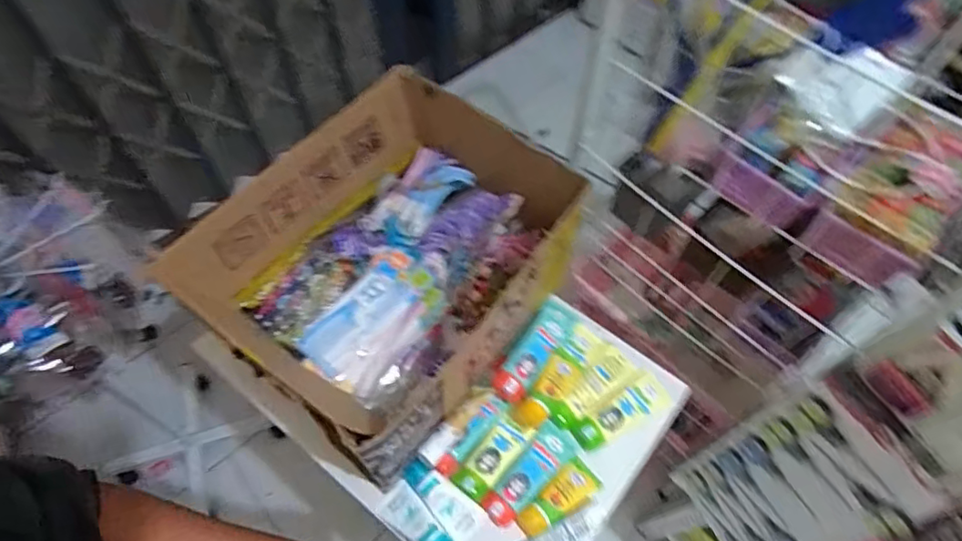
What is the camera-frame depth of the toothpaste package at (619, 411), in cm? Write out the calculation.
Opposite edges: (579, 445), (661, 386)
Actual span across the line of sight ≈ 13.7 cm
Apparent span = √((661 - 579)² + (445 - 386)²) = 101 px
Focal length ≈ 580 px
Distance from the camera = focal length · actual span / apparent span = 580 · 13.7 / 101 = 78.7 cm
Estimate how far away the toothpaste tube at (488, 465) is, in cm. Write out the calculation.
Opposite edges: (519, 425), (463, 492)
Actual span across the line of sight ≈ 11.2 cm
Apparent span = √((519 - 463)² + (492 - 425)²) = 87 px
Distance from the camera = focal length · actual span / apparent span = 580 · 11.2 / 87 = 74.7 cm
